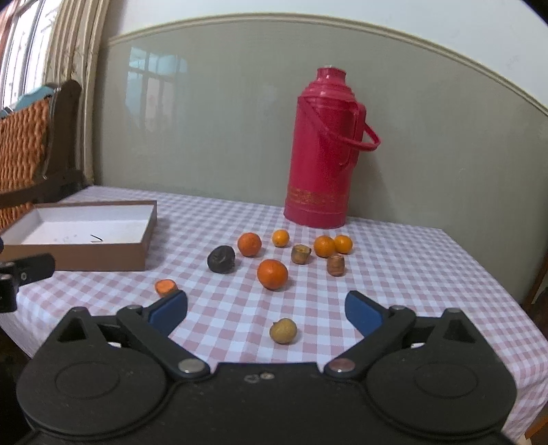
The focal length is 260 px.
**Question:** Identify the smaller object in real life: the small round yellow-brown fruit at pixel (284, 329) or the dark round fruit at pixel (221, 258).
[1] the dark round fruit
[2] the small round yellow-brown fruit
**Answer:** [2]

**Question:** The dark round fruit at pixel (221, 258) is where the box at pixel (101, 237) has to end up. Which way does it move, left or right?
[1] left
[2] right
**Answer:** [2]

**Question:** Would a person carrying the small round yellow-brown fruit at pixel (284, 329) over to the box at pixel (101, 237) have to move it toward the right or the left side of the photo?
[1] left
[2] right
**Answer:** [1]

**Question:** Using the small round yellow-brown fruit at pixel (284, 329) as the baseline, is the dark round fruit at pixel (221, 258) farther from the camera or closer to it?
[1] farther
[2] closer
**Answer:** [1]

